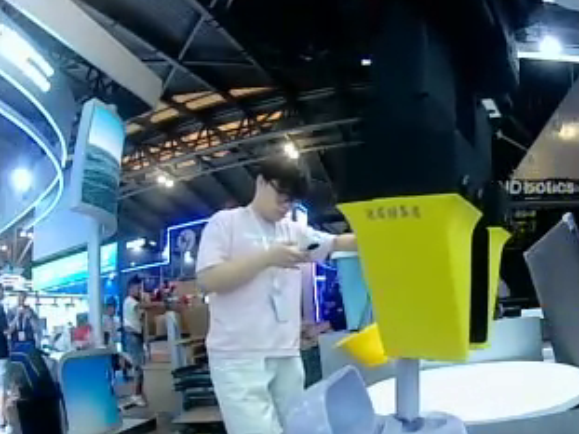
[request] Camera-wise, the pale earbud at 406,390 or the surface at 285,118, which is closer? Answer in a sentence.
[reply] In the depth comparison of the pale earbud at 406,390 and the surface at 285,118, the closer one is the pale earbud at 406,390.
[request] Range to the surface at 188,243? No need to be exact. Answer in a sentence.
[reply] From the viewpoint of this photo, the surface at 188,243 is 6.4 m away.
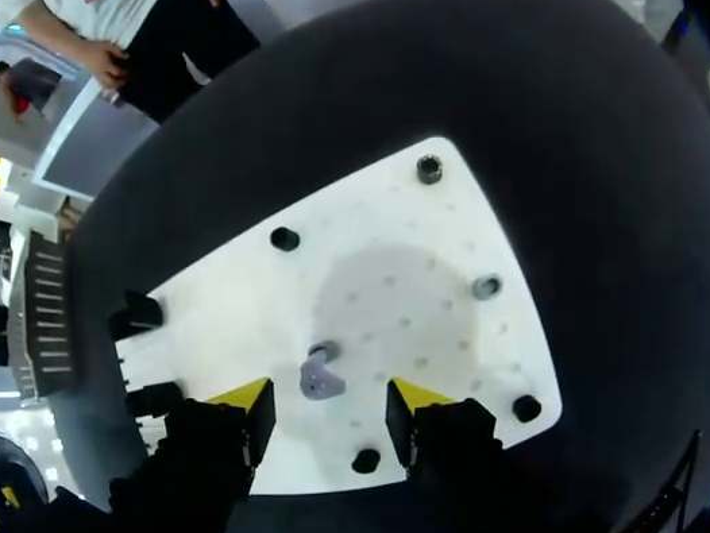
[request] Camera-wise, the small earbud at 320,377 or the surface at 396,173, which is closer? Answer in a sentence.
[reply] In the depth comparison of the small earbud at 320,377 and the surface at 396,173, the closer one is the small earbud at 320,377.
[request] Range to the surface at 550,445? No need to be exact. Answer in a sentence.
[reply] From the viewpoint of this photo, the surface at 550,445 is 0.1 m away.
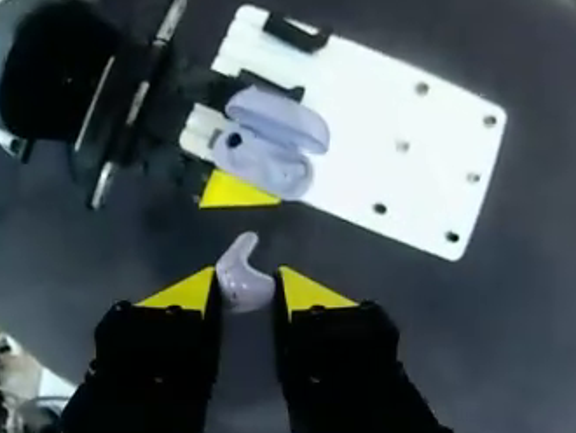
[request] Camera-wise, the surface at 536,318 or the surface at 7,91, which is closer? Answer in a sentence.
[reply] In the depth comparison of the surface at 536,318 and the surface at 7,91, the closer one is the surface at 7,91.
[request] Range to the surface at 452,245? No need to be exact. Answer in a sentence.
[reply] From the viewpoint of this photo, the surface at 452,245 is 0.3 m away.
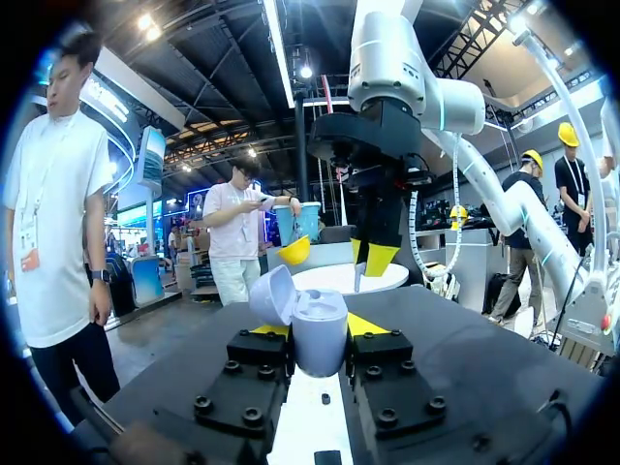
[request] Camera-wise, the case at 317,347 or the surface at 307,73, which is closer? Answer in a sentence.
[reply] In the depth comparison of the case at 317,347 and the surface at 307,73, the closer one is the case at 317,347.
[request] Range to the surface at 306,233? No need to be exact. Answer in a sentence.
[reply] From the viewpoint of this photo, the surface at 306,233 is 1.4 m away.
